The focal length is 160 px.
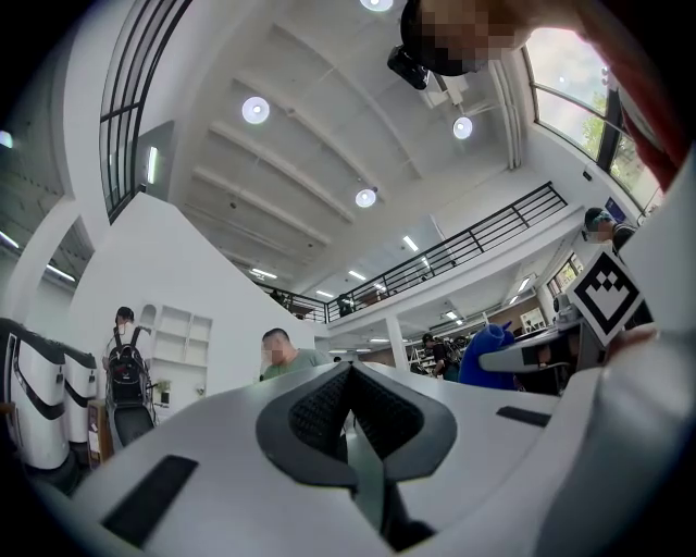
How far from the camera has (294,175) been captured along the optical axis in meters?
3.732

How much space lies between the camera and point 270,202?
435.8 centimetres

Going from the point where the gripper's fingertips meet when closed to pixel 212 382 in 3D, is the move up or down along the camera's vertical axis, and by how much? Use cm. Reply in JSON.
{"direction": "down", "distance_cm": 123.0}

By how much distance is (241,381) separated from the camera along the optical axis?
178.0cm

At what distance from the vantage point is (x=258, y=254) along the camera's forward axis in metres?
5.768

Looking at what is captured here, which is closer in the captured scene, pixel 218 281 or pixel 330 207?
pixel 218 281

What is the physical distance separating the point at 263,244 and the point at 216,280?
377.7cm

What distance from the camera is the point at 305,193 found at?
14.262ft

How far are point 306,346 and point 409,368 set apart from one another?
91.89 inches

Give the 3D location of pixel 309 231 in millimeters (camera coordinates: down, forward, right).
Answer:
(-1579, 5283, -1298)

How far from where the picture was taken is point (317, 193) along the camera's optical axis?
424.9 cm

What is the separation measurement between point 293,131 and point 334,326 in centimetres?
547.7

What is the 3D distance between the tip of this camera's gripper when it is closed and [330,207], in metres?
5.271

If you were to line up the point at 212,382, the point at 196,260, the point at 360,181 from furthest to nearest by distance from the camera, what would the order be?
the point at 360,181 → the point at 196,260 → the point at 212,382

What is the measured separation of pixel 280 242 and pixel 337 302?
116.84 inches

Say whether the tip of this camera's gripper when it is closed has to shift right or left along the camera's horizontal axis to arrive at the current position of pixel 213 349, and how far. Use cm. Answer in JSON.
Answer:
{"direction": "left", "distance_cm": 174.0}

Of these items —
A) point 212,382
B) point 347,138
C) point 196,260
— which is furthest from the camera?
point 347,138

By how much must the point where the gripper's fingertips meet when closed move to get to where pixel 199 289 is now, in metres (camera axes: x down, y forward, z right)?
(0.106, 1.702, -2.062)

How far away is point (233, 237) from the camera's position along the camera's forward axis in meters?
4.952

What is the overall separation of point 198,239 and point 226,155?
2.755 m

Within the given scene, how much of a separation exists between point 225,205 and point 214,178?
88.8 centimetres

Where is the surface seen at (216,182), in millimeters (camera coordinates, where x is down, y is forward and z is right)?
(-2575, 3318, -3506)

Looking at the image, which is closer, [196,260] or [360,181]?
[196,260]

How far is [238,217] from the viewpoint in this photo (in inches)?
174.18

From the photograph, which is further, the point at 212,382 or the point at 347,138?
the point at 347,138

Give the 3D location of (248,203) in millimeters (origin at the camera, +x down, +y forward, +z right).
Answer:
(-2211, 4192, -2956)

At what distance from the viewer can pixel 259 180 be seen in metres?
3.759
